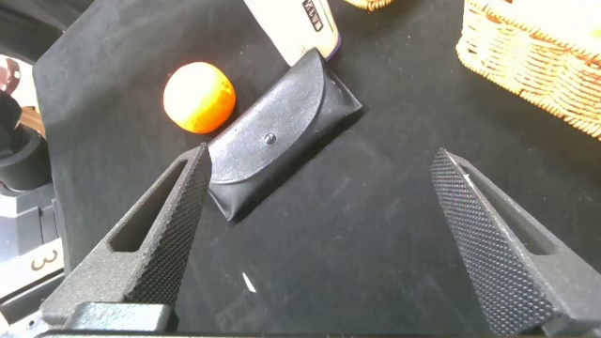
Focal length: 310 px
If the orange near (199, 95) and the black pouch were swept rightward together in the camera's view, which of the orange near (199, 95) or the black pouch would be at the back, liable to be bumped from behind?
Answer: the orange
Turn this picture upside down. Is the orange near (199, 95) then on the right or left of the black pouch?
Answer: right
